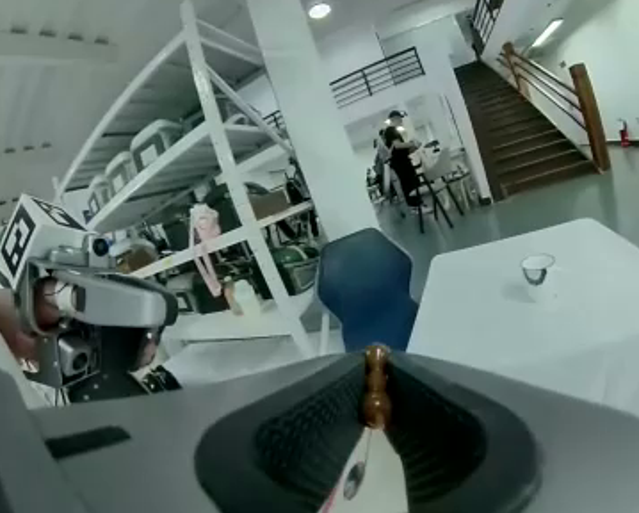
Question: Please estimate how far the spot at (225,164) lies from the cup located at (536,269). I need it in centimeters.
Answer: 107 centimeters.

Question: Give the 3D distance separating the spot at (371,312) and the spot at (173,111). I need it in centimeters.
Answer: 165 centimeters.

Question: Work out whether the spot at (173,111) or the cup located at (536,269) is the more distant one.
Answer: The spot at (173,111).

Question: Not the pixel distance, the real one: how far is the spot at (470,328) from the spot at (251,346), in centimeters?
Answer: 200 centimeters.

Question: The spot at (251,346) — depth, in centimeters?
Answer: 225 centimeters.

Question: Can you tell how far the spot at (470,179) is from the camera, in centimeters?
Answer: 278 centimeters.

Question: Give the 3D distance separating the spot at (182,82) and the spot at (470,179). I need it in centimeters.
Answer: 300 centimeters.

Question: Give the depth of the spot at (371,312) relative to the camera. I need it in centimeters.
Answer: 127 centimeters.

